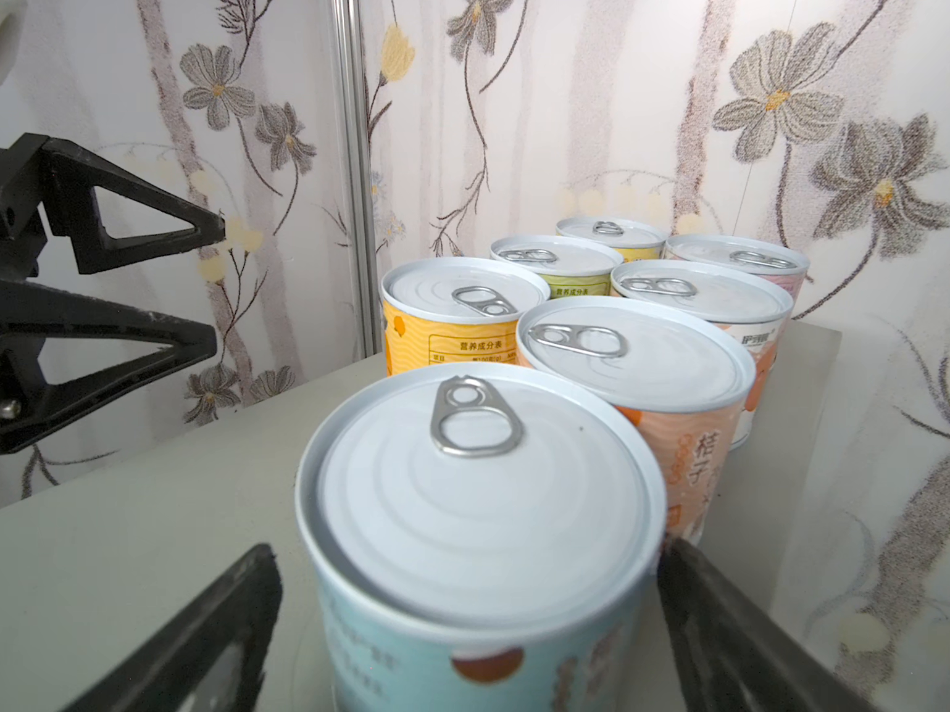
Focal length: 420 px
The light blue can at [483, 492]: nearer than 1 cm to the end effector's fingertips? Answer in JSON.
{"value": false}
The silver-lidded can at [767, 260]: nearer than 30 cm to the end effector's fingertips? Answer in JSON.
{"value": true}
